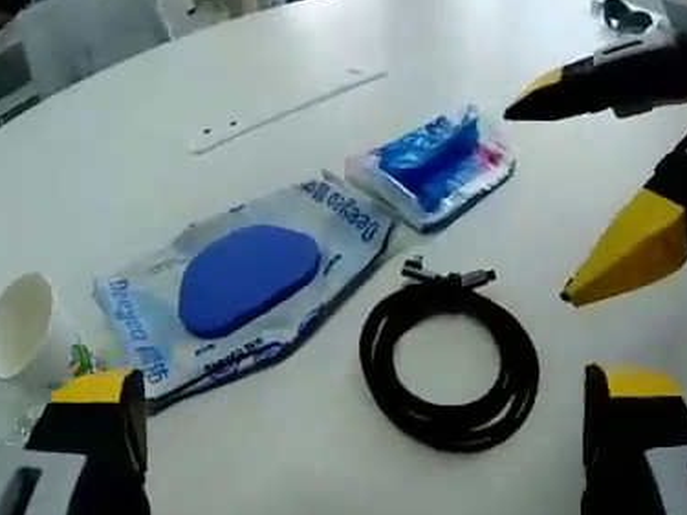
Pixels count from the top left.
Depth of the blue tissue pack at (435, 156) from the viewer? Measure in cm. Format: JSON
Answer: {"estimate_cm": 31.8}
What is the distance between the camera and the thin pale strip at (288, 107)? Measure in cm. Format: JSON
Answer: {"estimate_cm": 45.1}
The blue tissue pack at (435, 156) from the thin pale strip at (288, 107), distance? Measure in cm. Format: JSON
Answer: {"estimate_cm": 22.1}
For this image, is the white table at (279, 33) less than 33 cm away from the camera? Format: JSON
Answer: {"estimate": false}
How far from the camera would you say the spot at pixel (436, 473) is? Measure in cm. Format: JSON
Answer: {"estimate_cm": 18.0}
Depth estimate for the spot at pixel (446, 466), please. Measure in cm. Format: JSON
Answer: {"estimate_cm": 18.2}
Tell me how far into the scene the spot at pixel (218, 405) sits, measured from the camera. Measure in cm. Format: JSON
Answer: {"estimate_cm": 21.6}
Measure the straight-line distance from the white table at (279, 33) to the spot at pixel (462, 484). Measure in cm. Format: JSON
Answer: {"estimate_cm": 79.0}
